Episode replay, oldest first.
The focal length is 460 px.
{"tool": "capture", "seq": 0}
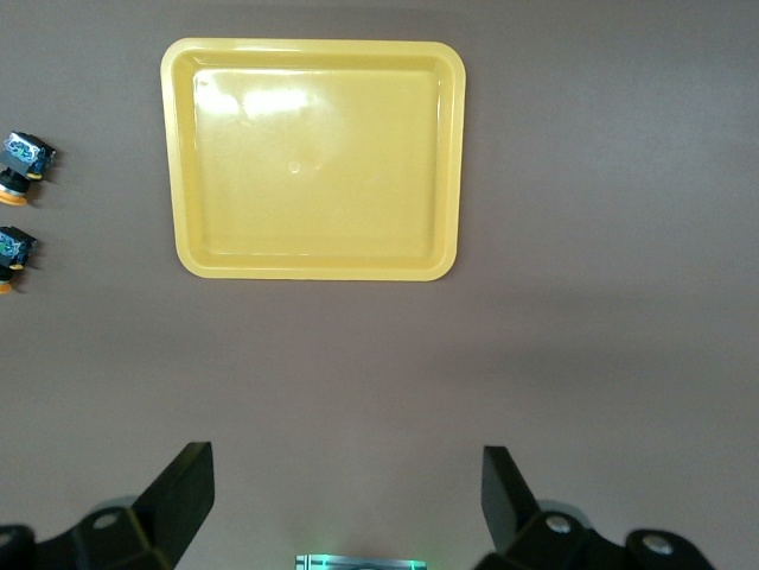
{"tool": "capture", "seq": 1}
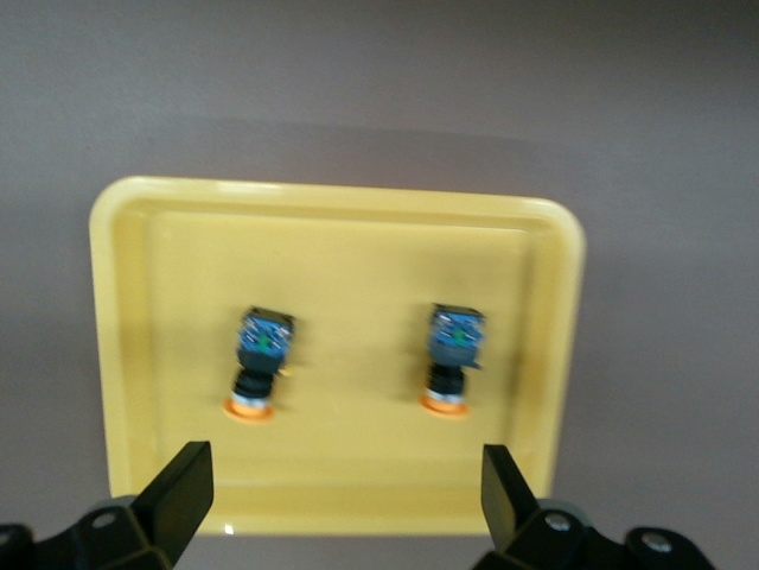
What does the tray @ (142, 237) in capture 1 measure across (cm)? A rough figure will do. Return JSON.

{"value_cm": 34}

